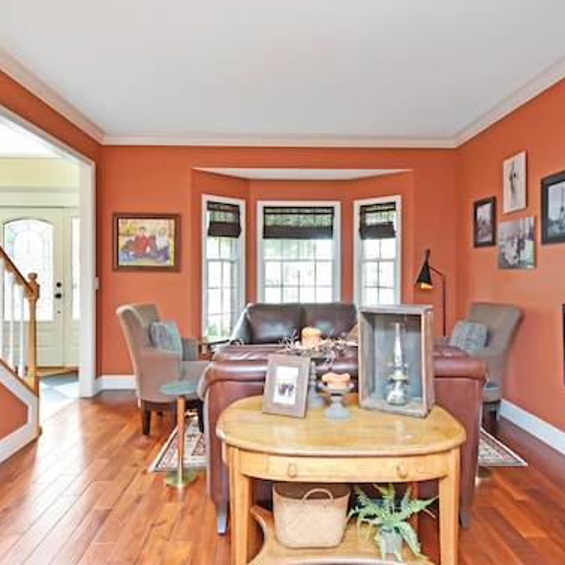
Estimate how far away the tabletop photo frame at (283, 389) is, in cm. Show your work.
Edges: (289, 354), (282, 415)
Physical size ~ 23.4 cm
Size in pixels = sqrt((289 - 282)**2 + (415 - 354)**2) = 61 px
Focal length ~ 520 px
Distance from the camera = focal length * physical size / size in pixels = 520 * 23.4 / 61 = 199.5 cm
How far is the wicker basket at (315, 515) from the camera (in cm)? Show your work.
Edges: (272, 510), (348, 510)
Physical size ~ 28.8 cm
Size in pixels = 348 - 272 = 76 px
Distance from the camera = focal length * physical size / size in pixels = 520 * 28.8 / 76 = 197.1 cm
